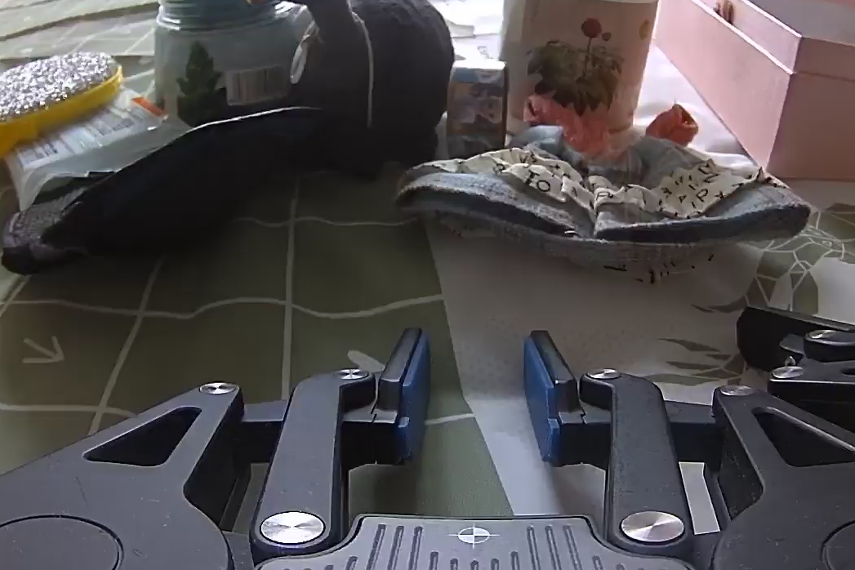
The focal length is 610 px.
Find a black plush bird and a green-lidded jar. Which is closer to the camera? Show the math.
Black plush bird: pixel (376, 55), depth ~ 23.0 cm
Green-lidded jar: pixel (226, 48), depth ~ 25.3 cm
Comparison: 23.0 < 25.3
Answer: black plush bird
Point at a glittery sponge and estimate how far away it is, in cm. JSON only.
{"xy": [27, 89], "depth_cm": 24.1}
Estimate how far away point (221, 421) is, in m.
0.08
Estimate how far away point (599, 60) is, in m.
0.26
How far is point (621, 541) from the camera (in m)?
0.06
